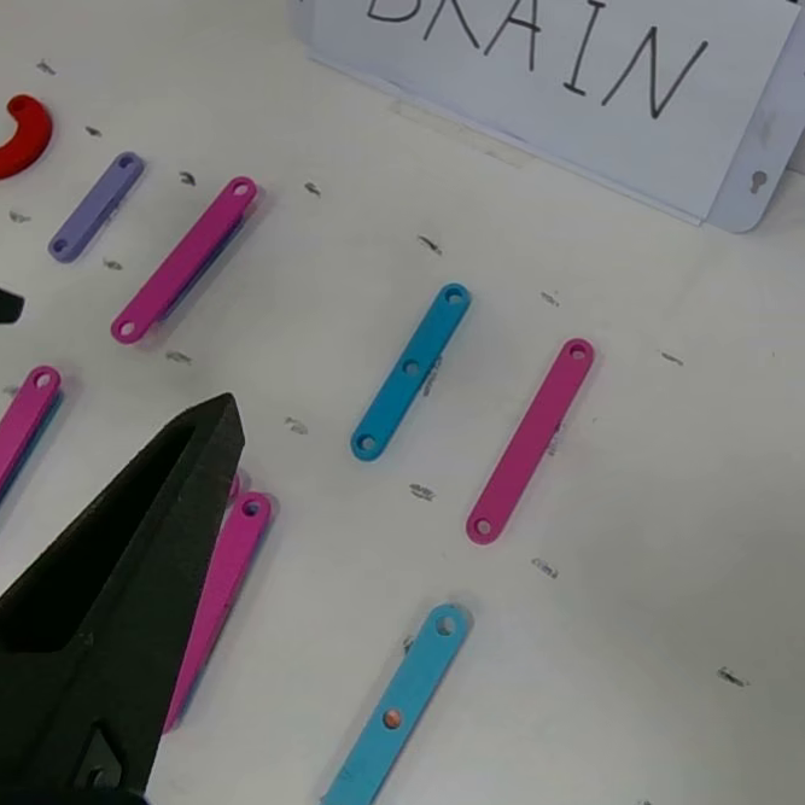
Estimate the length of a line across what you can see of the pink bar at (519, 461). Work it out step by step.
Real span ≈ 13.1 cm
Edge pixels: (475, 542), (586, 340)
Span in pixels = √((586 − 475)² + (542 − 340)²) = 230 px
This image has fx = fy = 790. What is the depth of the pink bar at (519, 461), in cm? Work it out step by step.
Depth = focal length × real span ÷ span in pixels = 790 × 13.1 ÷ 230 = 45.0 cm
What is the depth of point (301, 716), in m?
0.387
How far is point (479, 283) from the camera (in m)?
0.468
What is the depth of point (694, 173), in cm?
45.5
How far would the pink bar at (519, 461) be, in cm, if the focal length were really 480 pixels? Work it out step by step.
Depth = focal length × real span ÷ span in pixels = 480 × 13.1 ÷ 230 = 27.3 cm
